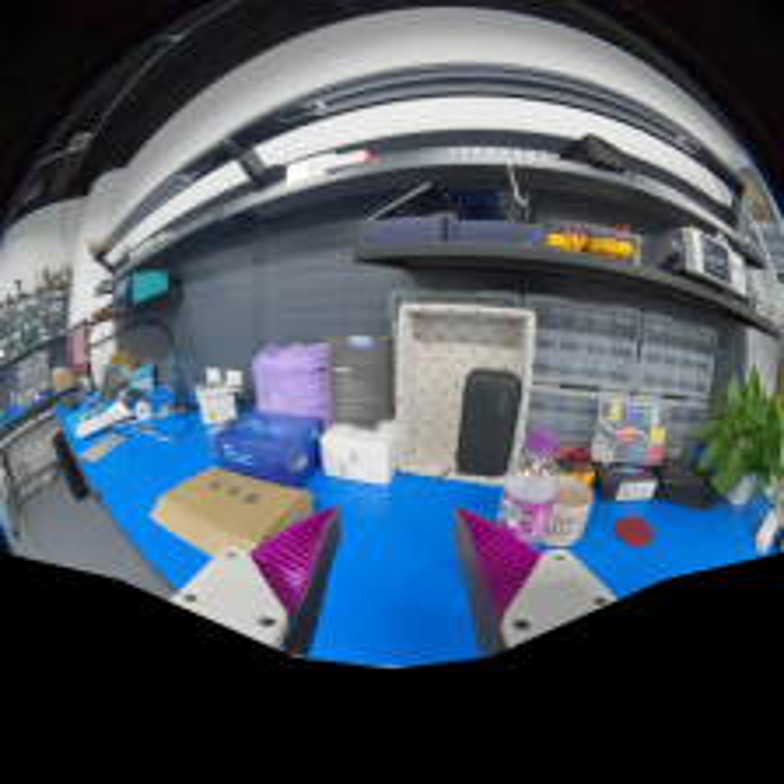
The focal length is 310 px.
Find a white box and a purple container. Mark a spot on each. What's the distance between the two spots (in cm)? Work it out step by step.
White box: at (355, 453), depth ≈ 60.2 cm
Purple container: at (295, 379), depth ≈ 68.9 cm
Difference across the image ≈ 21.3 cm
Depth difference = 68.9 − 60.2 = 8.7 cm
Distance = √(difference across the image² + depth difference²) = √(21.3² + 8.7²) = 23.0 cm
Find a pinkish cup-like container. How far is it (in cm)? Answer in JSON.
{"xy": [565, 519], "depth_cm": 36.6}
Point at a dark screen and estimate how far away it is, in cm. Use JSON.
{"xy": [488, 421], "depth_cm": 55.8}
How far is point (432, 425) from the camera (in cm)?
67.8
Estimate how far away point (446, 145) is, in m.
0.634
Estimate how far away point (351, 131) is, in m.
0.659
